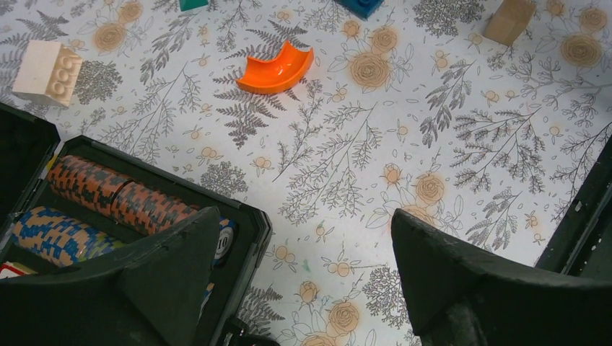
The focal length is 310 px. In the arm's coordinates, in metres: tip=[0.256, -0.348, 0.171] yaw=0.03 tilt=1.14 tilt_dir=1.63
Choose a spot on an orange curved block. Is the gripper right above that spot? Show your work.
Orange curved block: at (273, 76)
Where the gripper would land: (316, 238)
Offset right in the image ~ -0.044 m
Offset up in the image ~ 0.169 m
Image right, in the arm's axes = (cos(yaw), sin(yaw)) = (cos(0.03), sin(0.03)) = (1.000, 0.030)
Image up, in the arm's axes = (-sin(yaw), cos(yaw)) = (-0.030, 1.000)
Move = offset right * image right + offset up * image up = -0.044 * (1.000, 0.030) + 0.169 * (-0.030, 1.000) = (-0.049, 0.168) m
Target = tip + move = (0.256, -0.348) + (-0.049, 0.168) = (0.207, -0.180) m
Length of the move = sqrt((-0.049)**2 + 0.168**2) = 0.175 m
Lined up (within 0.02 m)? 0.175 >= 0.02, so no
